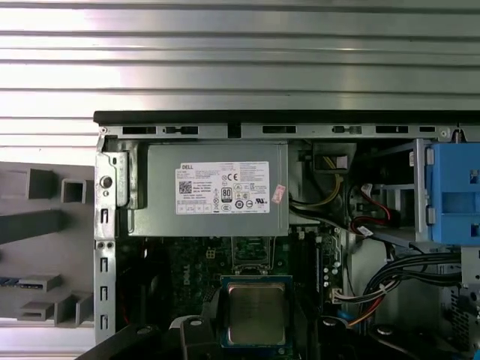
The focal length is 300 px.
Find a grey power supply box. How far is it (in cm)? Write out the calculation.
Position in the image: (212, 189)
Opposite edges: (148, 188), (286, 188)
Size in pixels = 286 - 148 = 138 px
Real size ≈ 11.6 cm
Depth = focal length * real size / size in pixels = 300 * 11.6 / 138 = 25.2 cm
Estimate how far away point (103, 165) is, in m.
0.23
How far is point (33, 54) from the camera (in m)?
0.41
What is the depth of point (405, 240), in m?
0.26
